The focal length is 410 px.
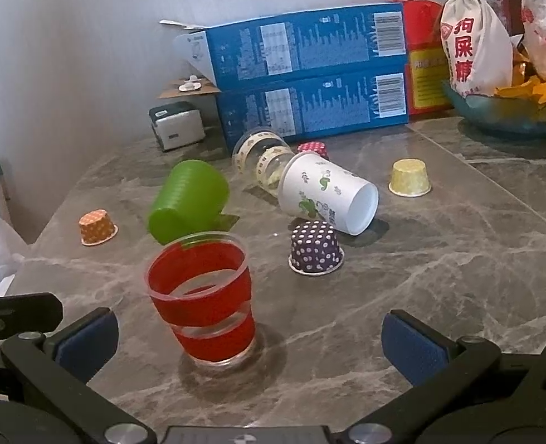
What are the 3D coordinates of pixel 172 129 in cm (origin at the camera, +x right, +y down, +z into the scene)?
(-18.2, -16.9, 73.0)

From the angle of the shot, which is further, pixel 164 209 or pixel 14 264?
pixel 14 264

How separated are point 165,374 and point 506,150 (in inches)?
19.53

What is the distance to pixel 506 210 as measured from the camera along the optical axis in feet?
1.240

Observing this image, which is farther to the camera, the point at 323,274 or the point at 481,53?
the point at 481,53

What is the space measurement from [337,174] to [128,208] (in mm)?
302

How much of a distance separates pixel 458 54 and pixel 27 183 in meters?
0.935

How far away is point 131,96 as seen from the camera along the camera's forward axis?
0.827 meters

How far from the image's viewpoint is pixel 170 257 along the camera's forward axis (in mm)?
282

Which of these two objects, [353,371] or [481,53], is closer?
[353,371]

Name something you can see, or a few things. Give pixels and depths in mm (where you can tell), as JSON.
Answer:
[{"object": "clear printed cup", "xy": [262, 154]}, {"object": "green cup", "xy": [189, 199], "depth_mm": 406}, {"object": "teal bowl", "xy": [518, 112], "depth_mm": 462}]

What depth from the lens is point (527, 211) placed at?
14.45 inches

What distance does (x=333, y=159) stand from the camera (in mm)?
571

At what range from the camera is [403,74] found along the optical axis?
621 millimetres

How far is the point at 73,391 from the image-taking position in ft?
0.214

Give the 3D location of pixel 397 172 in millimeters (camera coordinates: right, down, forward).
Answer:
(136, -54, 440)

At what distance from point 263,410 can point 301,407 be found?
24mm

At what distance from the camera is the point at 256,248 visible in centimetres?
40.3
